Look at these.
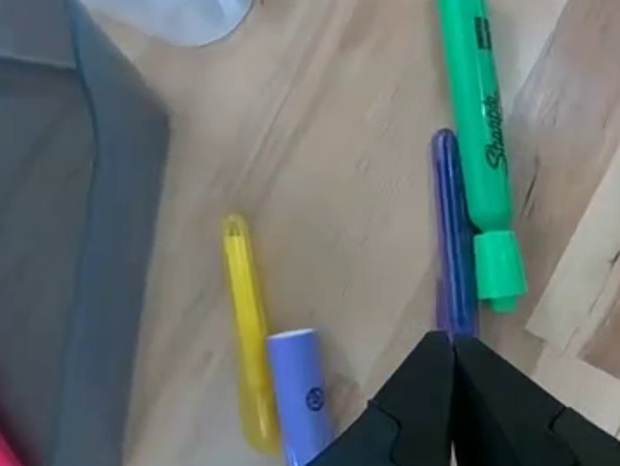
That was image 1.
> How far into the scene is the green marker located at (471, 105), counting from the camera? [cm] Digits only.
19.7
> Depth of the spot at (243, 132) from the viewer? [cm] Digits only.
22.2
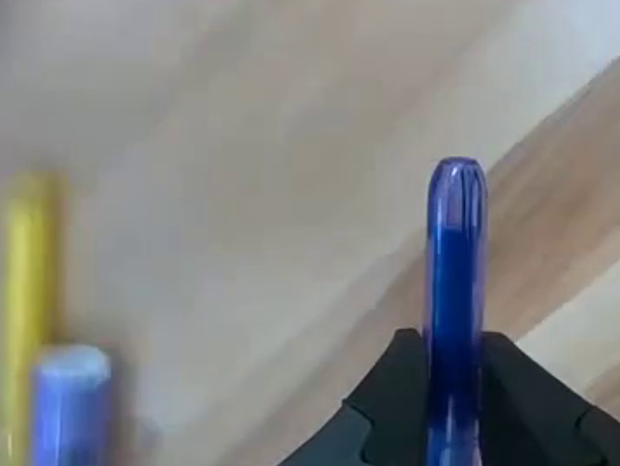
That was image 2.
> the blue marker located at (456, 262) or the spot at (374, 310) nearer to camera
blue marker located at (456, 262)
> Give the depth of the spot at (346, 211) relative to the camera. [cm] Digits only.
14.8
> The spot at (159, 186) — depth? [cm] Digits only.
15.2
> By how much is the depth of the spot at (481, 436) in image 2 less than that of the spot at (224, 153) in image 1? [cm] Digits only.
13.3
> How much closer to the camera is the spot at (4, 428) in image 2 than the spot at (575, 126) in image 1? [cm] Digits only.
3.1
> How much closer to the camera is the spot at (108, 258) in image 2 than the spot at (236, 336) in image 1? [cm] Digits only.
5.9
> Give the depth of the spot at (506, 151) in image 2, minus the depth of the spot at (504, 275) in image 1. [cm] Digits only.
-5.1
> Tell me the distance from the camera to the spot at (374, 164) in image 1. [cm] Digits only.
21.4
